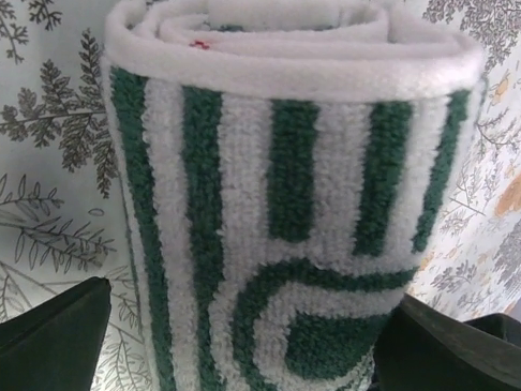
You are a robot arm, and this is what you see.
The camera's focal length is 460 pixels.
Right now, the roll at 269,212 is 6.7 centimeters from the gripper tips.
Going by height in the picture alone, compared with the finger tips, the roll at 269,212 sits higher.
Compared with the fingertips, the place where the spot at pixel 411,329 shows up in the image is lower.
